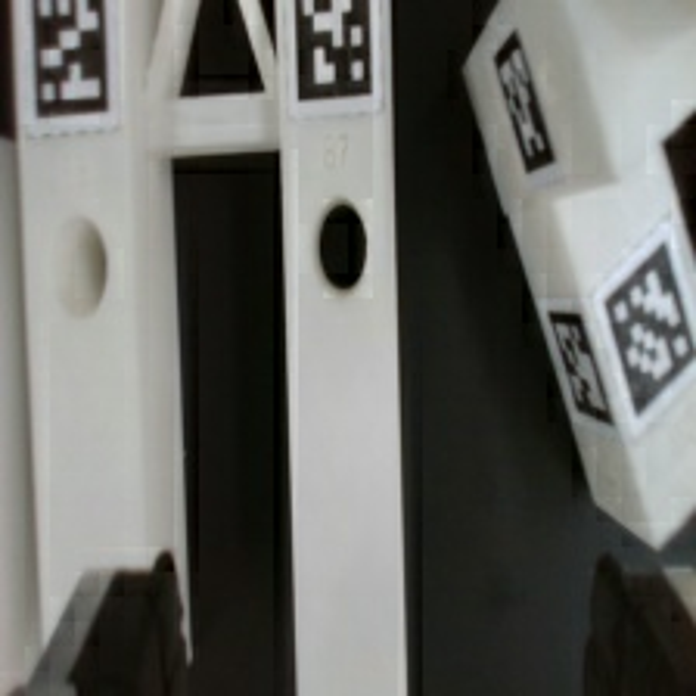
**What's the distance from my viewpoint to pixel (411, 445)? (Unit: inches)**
About 7 in from the camera.

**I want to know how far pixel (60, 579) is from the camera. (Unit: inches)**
It's roughly 5 in from the lens.

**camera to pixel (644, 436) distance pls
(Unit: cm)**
The camera is 14 cm from pixel (644, 436).

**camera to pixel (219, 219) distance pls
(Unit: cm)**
Roughly 16 cm.

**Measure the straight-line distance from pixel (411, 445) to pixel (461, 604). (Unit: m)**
0.04 m or so.

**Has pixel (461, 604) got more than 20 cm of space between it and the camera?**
No

